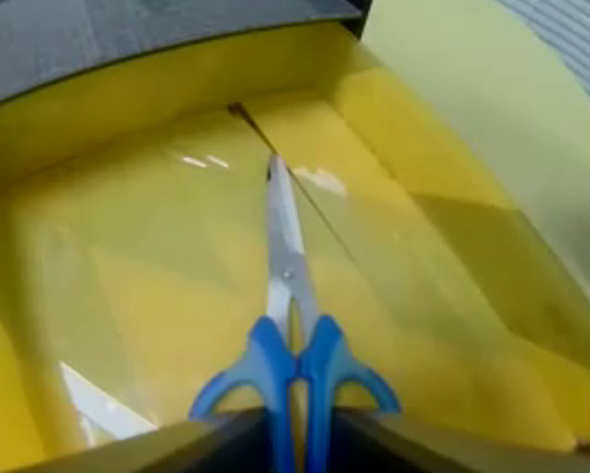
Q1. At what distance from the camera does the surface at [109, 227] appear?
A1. About 13.0 cm.

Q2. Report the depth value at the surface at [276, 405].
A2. About 10.5 cm.

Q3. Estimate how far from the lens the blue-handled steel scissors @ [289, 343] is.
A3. About 12.1 cm.

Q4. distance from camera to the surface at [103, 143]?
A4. About 14.2 cm.

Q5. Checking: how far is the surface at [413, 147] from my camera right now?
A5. About 15.0 cm.

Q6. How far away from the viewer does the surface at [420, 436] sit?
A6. About 7.0 cm.

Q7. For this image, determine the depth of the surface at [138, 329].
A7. About 11.3 cm.

